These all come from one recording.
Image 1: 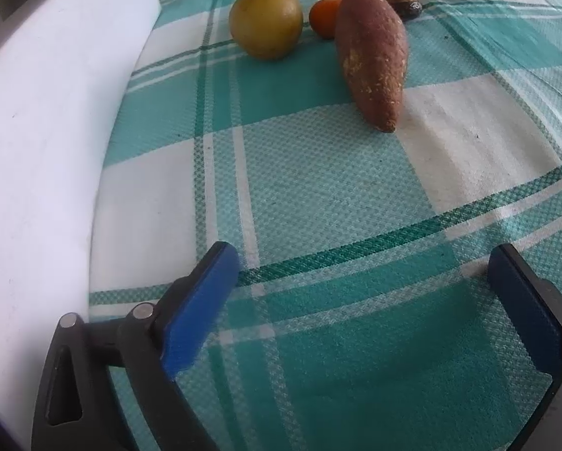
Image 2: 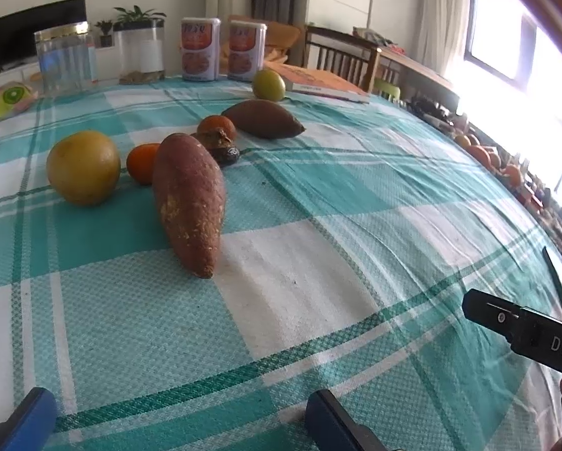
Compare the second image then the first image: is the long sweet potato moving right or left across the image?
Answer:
right
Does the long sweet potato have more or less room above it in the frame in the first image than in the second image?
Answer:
less
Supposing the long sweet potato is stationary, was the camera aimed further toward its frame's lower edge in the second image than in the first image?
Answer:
no
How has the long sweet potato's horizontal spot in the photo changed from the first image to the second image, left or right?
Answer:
left
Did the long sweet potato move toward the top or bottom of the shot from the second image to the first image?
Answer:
top
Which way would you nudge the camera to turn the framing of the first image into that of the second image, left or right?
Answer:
right
